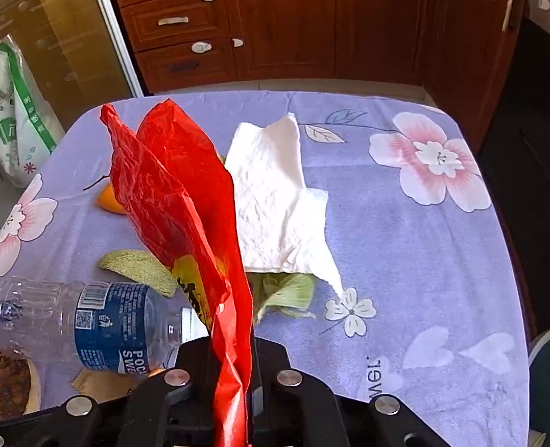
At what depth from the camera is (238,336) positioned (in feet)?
0.271

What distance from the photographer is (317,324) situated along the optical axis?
8.76 inches

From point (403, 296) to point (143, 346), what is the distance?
0.637ft

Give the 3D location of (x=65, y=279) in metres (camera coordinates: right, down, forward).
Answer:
(-0.198, 0.052, 0.248)

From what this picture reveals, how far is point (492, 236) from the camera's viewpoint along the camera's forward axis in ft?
0.862

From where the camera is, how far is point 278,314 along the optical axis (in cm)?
22.9

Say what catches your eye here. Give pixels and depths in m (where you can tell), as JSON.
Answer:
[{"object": "crumpled white tissue", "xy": [276, 194], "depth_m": 0.222}, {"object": "red bag", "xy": [179, 216]}, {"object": "bench", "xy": [414, 268], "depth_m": 0.248}]

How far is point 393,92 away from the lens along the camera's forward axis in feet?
3.907

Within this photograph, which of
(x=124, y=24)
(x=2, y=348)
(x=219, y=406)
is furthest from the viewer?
(x=124, y=24)

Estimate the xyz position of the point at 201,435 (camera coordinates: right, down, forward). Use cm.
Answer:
(-1.6, 5.2, 6.3)

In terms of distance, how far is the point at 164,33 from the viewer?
1025 mm

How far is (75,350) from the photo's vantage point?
0.500ft

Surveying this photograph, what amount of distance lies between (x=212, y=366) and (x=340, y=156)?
287 millimetres

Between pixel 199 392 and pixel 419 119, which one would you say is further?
pixel 419 119

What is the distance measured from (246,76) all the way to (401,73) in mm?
667

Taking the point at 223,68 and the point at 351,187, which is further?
the point at 223,68

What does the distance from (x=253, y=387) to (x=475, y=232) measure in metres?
0.284

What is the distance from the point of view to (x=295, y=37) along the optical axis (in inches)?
42.23
